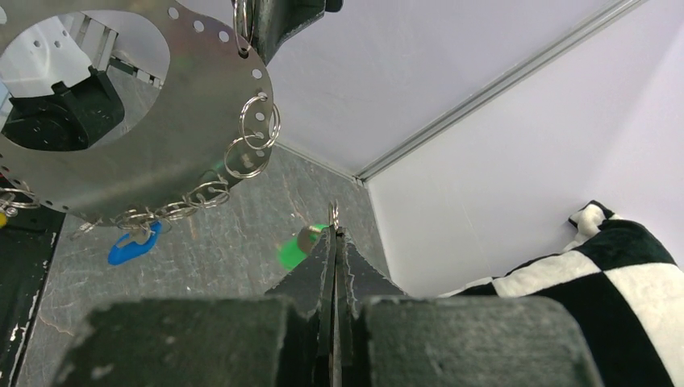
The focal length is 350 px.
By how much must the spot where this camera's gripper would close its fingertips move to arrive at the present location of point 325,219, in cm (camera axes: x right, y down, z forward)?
(-3.3, 4.2, 67.0)

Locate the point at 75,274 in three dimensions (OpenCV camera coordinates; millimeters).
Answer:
(-308, 93, 401)

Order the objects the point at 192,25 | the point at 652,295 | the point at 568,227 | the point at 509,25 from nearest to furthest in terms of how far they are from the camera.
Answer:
the point at 192,25 → the point at 652,295 → the point at 568,227 → the point at 509,25

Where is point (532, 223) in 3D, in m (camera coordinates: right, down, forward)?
(0.416, 0.063, 0.749)

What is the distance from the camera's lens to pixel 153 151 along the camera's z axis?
0.498 ft

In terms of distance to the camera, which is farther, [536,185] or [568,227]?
[536,185]

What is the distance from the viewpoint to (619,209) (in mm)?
658

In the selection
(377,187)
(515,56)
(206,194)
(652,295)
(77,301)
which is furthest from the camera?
(377,187)

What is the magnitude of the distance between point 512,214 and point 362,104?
0.44 meters

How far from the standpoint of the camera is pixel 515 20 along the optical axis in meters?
0.74

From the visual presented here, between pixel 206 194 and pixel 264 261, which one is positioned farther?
pixel 264 261

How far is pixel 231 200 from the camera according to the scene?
636 mm

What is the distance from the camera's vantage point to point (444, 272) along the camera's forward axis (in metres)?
0.84

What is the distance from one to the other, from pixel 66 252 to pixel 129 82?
1.064ft

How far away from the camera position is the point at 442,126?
3.145 feet

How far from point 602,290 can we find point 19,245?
74.4 centimetres

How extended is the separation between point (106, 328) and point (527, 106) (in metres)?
0.96

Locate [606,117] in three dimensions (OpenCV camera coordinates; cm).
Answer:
(55.4, -16.1, 71.8)

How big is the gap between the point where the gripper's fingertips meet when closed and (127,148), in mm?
99

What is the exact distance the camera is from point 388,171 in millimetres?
1061

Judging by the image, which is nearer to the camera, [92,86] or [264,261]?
[92,86]

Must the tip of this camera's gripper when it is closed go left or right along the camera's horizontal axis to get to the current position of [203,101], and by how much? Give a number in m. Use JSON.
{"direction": "left", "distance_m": 0.053}

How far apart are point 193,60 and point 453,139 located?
894mm

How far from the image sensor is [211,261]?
1.779 feet

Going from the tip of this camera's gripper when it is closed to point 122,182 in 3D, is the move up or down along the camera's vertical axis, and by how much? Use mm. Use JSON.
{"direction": "up", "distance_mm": 22}

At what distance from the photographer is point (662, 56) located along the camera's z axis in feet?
2.25
